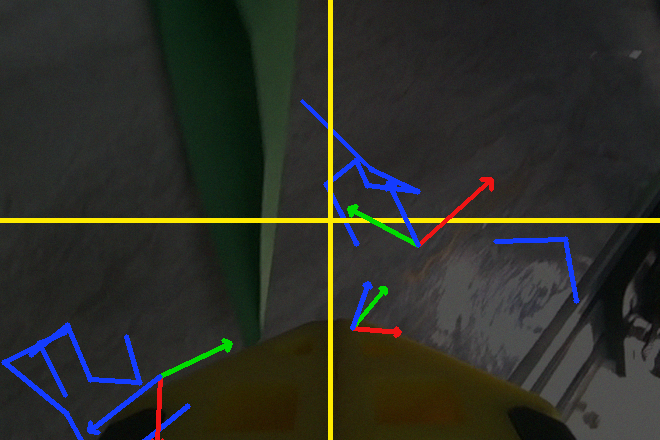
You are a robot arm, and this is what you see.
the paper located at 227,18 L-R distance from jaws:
0.8 in left
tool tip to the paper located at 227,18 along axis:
1.6 in
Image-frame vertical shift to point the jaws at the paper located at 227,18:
up
